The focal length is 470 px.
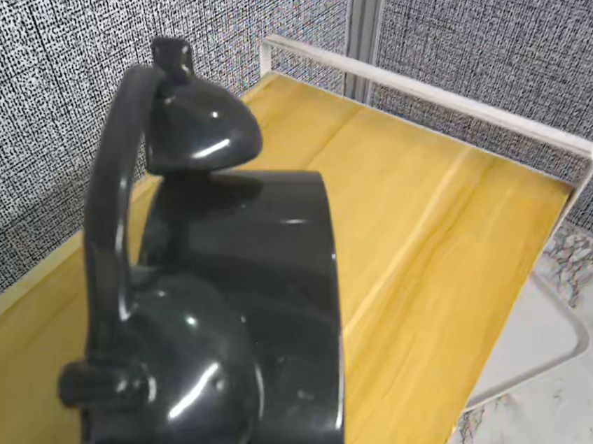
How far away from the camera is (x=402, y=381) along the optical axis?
187mm

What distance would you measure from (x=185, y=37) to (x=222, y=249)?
1.547 ft

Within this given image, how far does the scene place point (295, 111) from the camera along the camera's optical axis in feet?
0.993

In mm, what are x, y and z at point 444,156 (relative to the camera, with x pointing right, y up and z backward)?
(81, 33, -278)

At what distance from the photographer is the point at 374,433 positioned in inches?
6.78

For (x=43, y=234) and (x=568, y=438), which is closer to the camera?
(x=43, y=234)

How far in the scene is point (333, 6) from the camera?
28.76 inches

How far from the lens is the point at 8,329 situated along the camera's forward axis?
194 mm

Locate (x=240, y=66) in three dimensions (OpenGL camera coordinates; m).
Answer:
(-0.075, 0.185, -0.618)

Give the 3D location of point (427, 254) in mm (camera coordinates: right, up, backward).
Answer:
(61, -15, -230)

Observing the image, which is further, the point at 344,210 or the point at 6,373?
the point at 344,210

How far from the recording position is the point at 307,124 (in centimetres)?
29.4

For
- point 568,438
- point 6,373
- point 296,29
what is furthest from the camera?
point 296,29

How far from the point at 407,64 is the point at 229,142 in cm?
72.4

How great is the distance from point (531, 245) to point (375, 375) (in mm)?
104

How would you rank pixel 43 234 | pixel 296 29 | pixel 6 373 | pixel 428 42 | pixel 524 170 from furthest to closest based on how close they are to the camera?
pixel 428 42
pixel 296 29
pixel 43 234
pixel 524 170
pixel 6 373

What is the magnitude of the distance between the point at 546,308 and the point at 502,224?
433 mm

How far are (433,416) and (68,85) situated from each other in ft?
1.357

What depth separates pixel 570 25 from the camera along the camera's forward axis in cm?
64.1

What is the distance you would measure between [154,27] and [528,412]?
1.807 ft

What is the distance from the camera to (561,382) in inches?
21.64

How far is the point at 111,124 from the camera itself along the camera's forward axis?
8.2 cm

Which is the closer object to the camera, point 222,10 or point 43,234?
point 43,234
